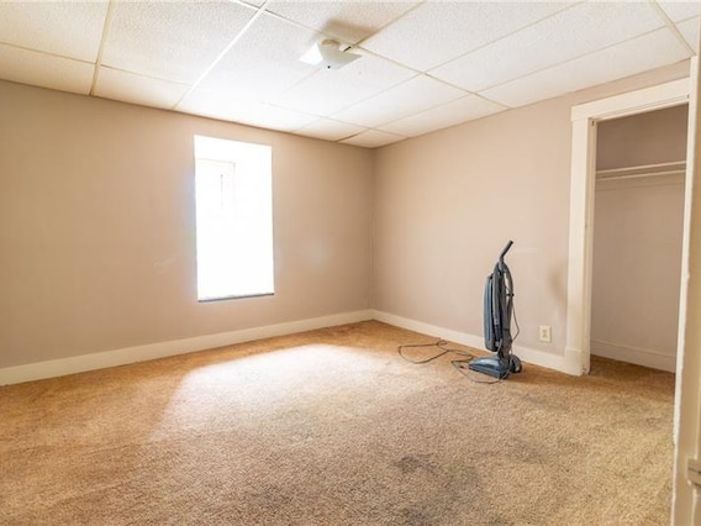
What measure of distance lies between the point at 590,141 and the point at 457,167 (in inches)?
47.0

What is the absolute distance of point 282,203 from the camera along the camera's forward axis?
413 centimetres

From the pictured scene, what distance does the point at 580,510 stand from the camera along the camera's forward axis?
5.07ft

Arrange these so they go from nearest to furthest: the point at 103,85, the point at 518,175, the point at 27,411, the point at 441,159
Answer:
1. the point at 27,411
2. the point at 103,85
3. the point at 518,175
4. the point at 441,159

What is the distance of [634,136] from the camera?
11.0 ft

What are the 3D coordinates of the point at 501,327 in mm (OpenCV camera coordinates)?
(1185, 510, 2997)

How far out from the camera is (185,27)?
205 centimetres

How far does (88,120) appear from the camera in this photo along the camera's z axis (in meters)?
2.99

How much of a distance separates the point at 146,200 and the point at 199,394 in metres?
1.78

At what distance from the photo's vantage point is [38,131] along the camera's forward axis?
281 cm

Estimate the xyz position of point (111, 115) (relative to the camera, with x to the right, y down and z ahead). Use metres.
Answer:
(-2.00, -1.23, 3.09)

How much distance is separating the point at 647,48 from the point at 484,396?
7.90ft

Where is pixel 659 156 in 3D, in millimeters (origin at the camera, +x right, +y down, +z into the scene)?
(2567, -888, 3210)

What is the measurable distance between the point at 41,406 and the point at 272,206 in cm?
255

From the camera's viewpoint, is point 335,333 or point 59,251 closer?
point 59,251

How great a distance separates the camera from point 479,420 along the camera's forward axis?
7.48ft

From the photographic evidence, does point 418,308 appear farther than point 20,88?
Yes

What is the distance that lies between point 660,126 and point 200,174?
4288 millimetres

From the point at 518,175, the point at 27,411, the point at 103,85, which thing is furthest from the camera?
the point at 518,175

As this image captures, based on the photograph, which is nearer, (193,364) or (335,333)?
(193,364)

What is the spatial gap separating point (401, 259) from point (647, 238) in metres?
2.30

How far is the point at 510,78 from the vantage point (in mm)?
2750

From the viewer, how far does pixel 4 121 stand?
2.68m
